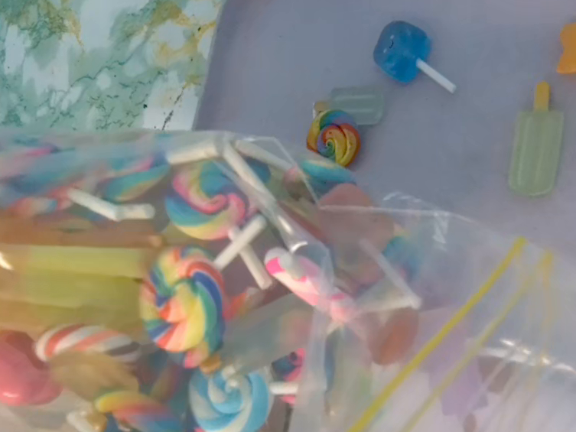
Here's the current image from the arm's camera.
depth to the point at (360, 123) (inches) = 9.0
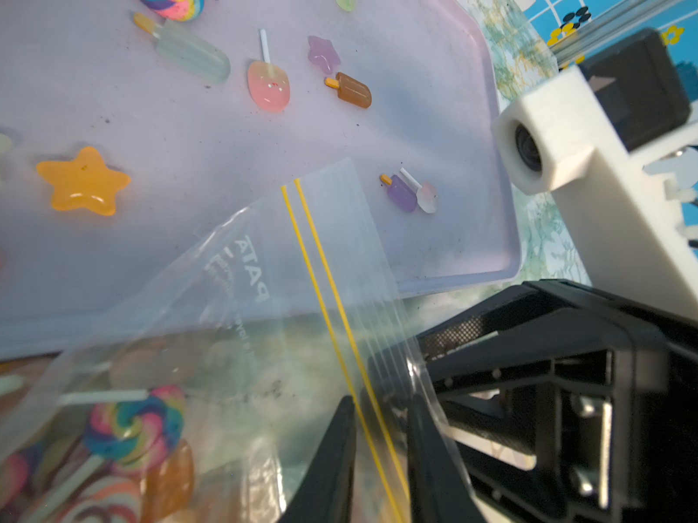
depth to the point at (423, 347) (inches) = 4.8
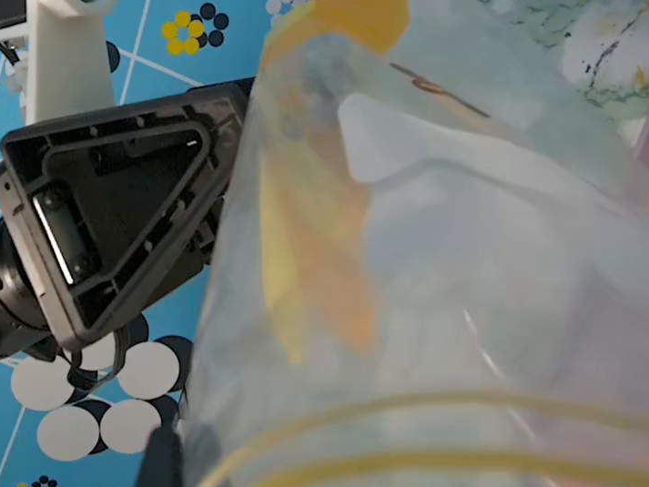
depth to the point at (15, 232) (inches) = 7.4
